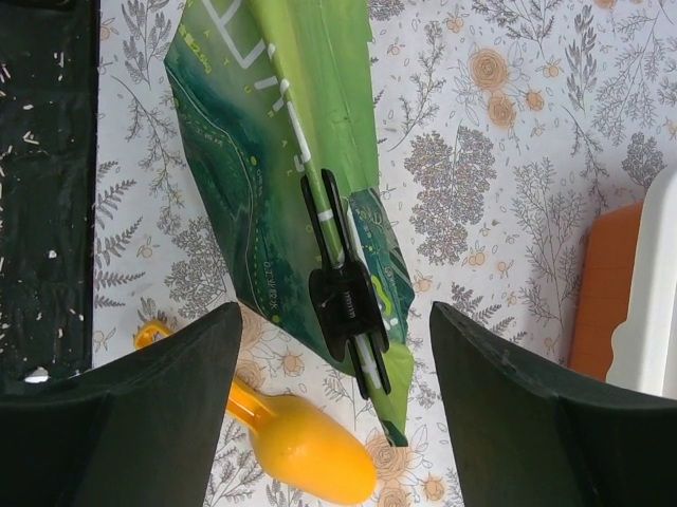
Which one is less deep in the scene, the black clip near (344,292) or the green bag near (264,147)?
Answer: the black clip
Which one is less deep in the scene, the spot at pixel (532,106) or the spot at pixel (50,97)?
Answer: the spot at pixel (50,97)
Which one is less deep in the scene, the spot at pixel (71,490) or the spot at pixel (175,161)?
Answer: the spot at pixel (71,490)
Which one is less deep in the scene, the spot at pixel (505,62) or the spot at pixel (87,267)?
Answer: the spot at pixel (87,267)
Does the spot at pixel (13,154) fall at a range of less than 6 inches from the camera?
Answer: no
Next, the distance between the spot at pixel (505,62) and the green bag near (264,147). Use inches.
Answer: ~12.0 inches
distance the spot at pixel (87,267) and the black clip near (344,292)
Use inches.
Answer: ~9.9 inches
